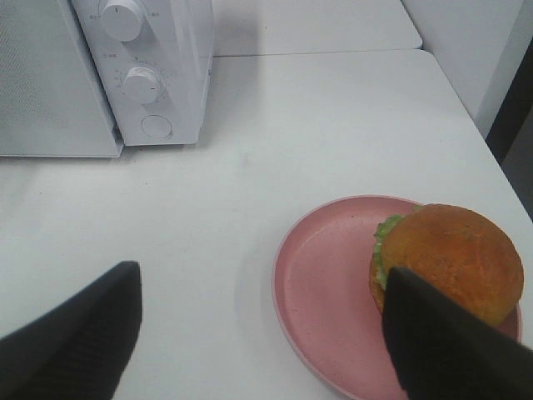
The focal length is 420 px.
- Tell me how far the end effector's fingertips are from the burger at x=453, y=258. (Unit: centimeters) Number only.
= 22.5
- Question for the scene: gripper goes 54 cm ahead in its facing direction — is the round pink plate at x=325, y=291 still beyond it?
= Nope
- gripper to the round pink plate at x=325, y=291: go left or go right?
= right
